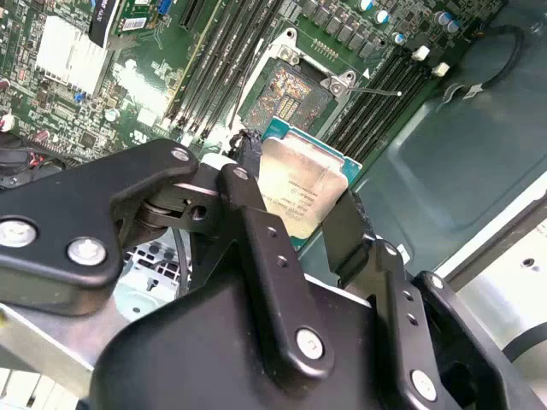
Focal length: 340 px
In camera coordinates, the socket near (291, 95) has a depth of 25.6 centimeters.
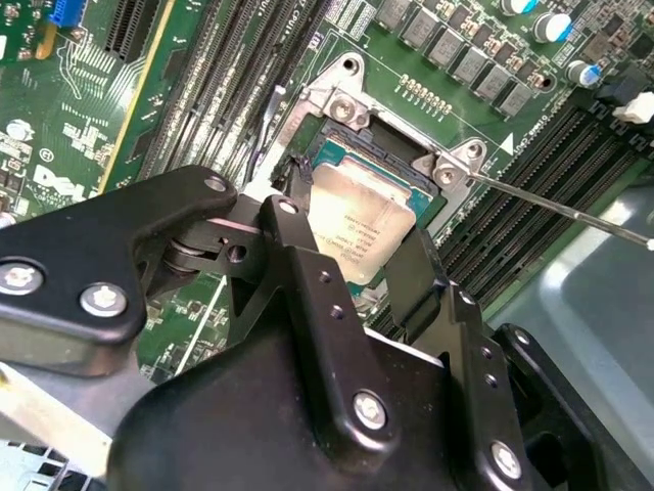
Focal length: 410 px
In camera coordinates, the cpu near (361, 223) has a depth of 15.5 centimeters.
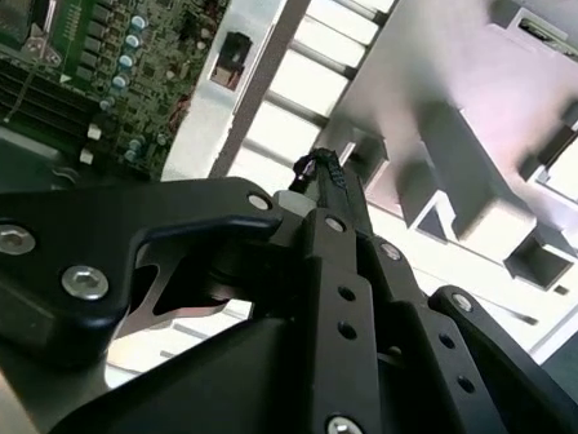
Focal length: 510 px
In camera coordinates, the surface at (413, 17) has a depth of 32.5 centimeters.
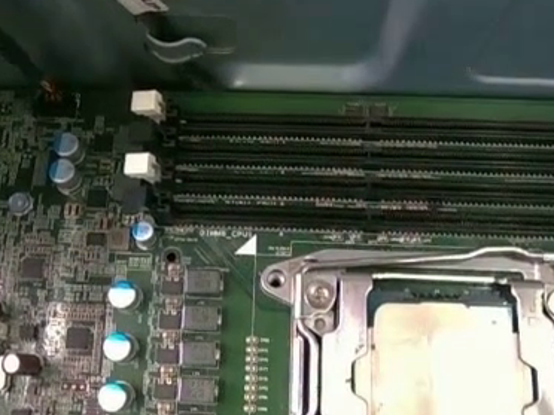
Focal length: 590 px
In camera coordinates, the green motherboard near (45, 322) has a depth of 17.4 centimeters.
